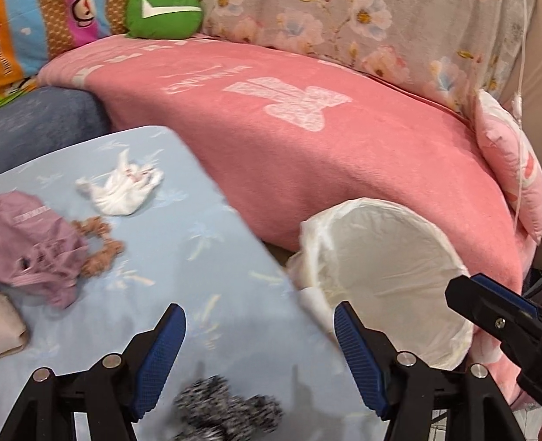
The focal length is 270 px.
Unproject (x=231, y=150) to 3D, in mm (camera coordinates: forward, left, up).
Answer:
(454, 68, 122)

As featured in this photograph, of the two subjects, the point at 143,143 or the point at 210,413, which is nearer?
the point at 210,413

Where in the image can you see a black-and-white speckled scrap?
(226, 416)

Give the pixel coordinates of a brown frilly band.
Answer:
[100, 248]

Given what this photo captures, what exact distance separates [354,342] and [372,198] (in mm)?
336

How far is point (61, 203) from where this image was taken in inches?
10.73

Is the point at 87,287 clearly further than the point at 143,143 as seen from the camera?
No

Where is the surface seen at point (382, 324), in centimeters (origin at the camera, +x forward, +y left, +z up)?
(43.5, -20.6, -18.8)

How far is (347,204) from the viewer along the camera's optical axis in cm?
33.7

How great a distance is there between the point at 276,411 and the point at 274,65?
790 millimetres

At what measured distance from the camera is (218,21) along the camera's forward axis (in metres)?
0.924

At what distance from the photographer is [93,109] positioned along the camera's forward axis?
579mm

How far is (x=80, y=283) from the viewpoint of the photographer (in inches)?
8.30

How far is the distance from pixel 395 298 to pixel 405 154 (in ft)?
0.870

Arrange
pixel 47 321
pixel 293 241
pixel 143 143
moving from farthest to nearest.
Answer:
pixel 293 241, pixel 143 143, pixel 47 321

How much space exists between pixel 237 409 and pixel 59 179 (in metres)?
0.378

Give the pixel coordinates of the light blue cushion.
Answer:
(211, 257)

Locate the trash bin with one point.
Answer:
(390,274)

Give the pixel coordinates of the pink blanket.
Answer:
(320, 156)

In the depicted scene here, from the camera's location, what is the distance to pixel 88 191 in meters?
0.288

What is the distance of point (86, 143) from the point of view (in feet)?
1.225

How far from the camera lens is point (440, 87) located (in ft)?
2.386

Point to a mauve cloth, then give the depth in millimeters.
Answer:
[30, 248], 163 millimeters
